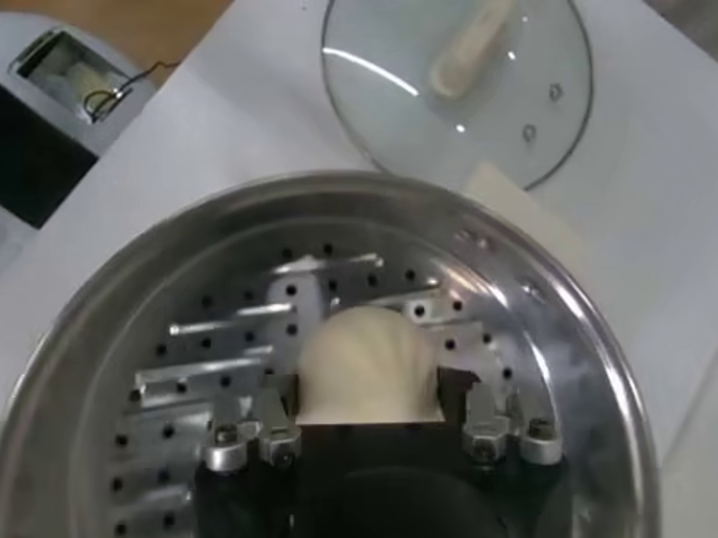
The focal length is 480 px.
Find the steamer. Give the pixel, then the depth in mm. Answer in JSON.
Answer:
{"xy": [573, 351], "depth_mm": 266}

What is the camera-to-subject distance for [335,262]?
293mm

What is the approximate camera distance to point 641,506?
0.23 m

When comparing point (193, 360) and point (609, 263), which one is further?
point (609, 263)

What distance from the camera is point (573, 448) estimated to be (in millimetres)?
271

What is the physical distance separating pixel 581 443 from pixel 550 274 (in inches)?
3.92

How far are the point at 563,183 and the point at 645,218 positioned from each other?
0.322ft

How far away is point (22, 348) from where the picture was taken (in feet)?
1.29

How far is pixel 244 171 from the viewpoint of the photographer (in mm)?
444

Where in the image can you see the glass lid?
(456, 75)

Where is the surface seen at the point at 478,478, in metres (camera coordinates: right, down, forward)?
(0.035, 0.061, 0.138)

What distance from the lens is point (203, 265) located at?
10.52 inches

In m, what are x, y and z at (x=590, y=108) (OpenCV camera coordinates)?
(0.246, -0.170, 0.514)

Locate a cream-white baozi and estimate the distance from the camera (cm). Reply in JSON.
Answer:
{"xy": [366, 361], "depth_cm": 21.6}

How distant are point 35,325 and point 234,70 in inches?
11.22

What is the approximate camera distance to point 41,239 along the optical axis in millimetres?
408

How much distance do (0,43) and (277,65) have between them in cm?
82.1

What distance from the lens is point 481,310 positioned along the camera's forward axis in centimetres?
29.9

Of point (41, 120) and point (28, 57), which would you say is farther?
point (28, 57)

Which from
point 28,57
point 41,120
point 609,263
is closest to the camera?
point 609,263
